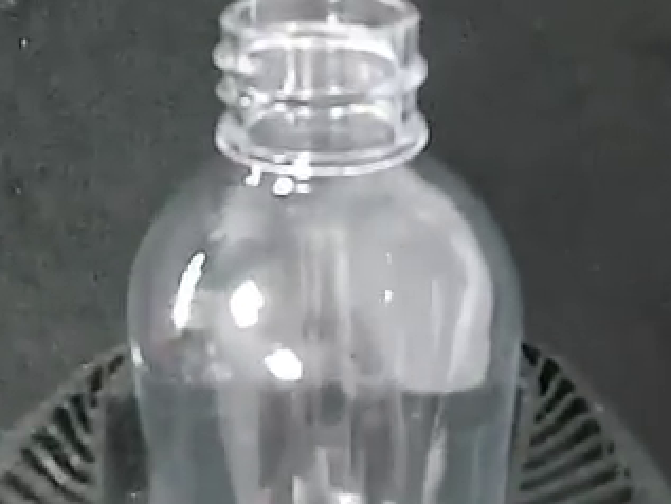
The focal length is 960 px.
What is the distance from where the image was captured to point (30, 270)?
0.700 feet

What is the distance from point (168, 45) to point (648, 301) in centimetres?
12.3

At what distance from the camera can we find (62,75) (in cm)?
22.3

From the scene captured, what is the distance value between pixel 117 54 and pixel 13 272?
5.6 cm

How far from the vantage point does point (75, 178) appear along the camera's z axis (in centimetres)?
21.8

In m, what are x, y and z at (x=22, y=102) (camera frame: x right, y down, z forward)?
(-0.073, -0.035, 0.222)

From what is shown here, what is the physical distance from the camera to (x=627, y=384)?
20.4 cm

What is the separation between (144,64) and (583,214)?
0.347 feet

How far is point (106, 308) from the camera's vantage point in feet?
0.693

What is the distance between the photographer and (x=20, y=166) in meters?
0.219

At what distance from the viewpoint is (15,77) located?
0.224 meters

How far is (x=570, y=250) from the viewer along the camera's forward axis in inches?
8.30

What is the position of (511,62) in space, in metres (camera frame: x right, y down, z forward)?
(0.040, -0.043, 0.221)

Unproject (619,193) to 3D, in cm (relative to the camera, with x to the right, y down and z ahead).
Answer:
(6.2, -1.3, 21.3)

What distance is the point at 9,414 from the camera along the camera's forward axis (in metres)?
0.206

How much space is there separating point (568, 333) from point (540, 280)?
0.50 inches
